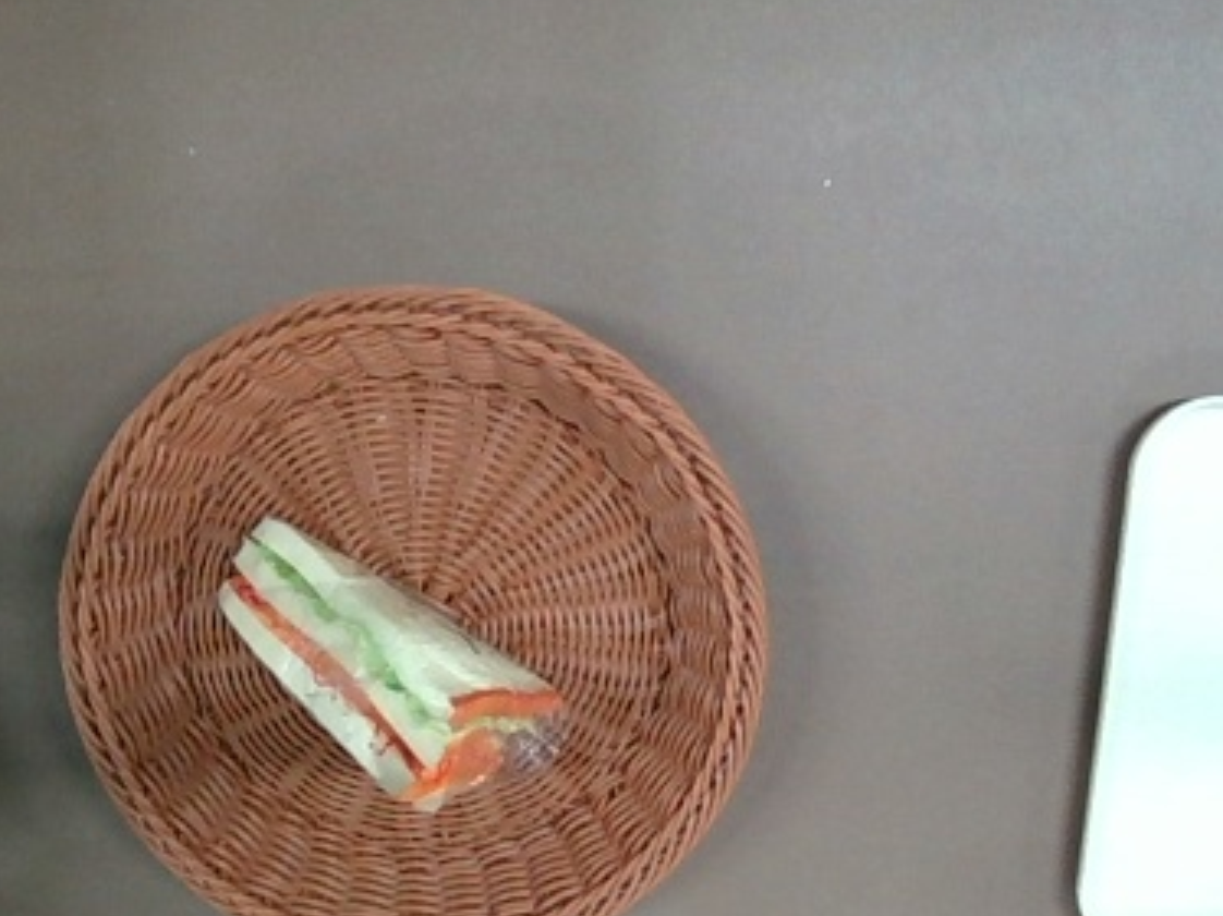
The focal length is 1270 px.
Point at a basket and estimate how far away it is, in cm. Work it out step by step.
Location: (178, 495)
Opposite edges: (60, 628), (766, 628)
Size in pixels = 766 − 60 = 706 px
Real size ≈ 29.1 cm
Distance from the camera = focal length × real size / size in pixels = 1270 × 29.1 / 706 = 52.3 cm
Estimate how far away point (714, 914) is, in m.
0.612
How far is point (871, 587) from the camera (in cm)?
57.3
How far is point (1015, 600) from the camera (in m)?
0.573
